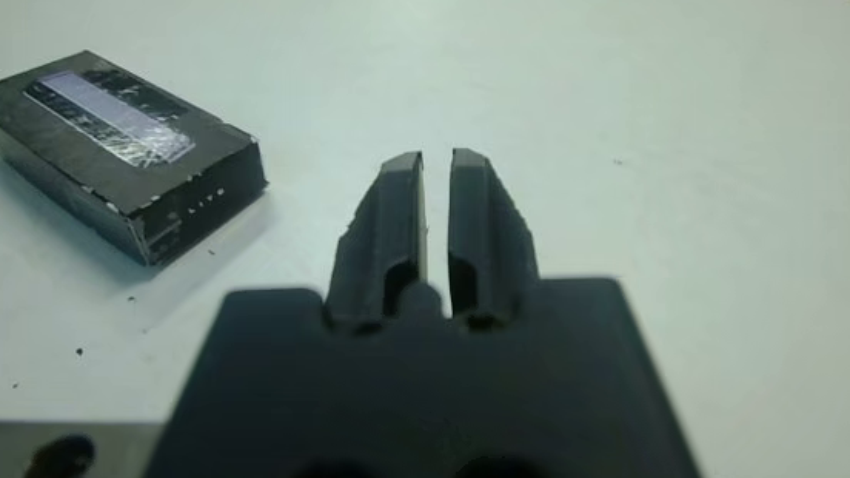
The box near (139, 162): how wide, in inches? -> 2.3 inches or so.
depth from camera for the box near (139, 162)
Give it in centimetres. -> Around 16.4 centimetres.
